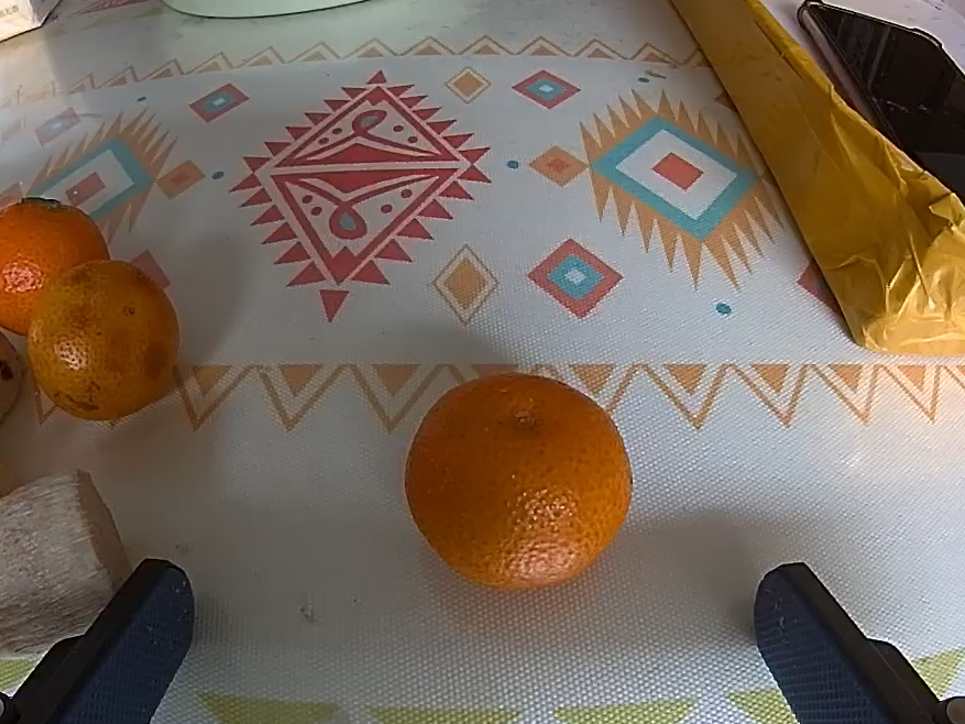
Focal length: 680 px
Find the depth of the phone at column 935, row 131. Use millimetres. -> I'd say 188 mm.
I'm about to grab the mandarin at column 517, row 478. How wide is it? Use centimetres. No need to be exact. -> Looks like 4 cm.
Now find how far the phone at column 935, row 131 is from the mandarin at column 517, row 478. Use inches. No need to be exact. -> 8 in
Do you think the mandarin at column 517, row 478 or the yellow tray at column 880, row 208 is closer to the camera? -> the mandarin
